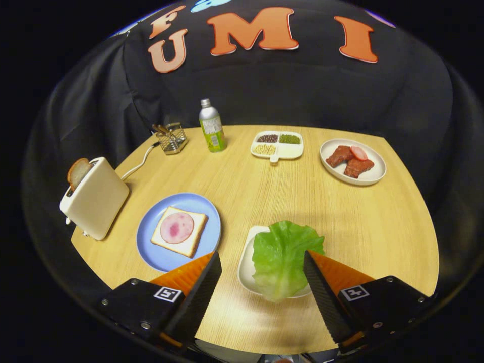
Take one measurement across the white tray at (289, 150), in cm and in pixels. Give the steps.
True size ≈ 16.5 cm
Edge pixels: (250, 145), (303, 147)
Apparent size = √((303 − 250)² + (147 − 145)²) = 53 px
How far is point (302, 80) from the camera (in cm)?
50.1
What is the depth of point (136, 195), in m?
0.415
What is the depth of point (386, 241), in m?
0.258
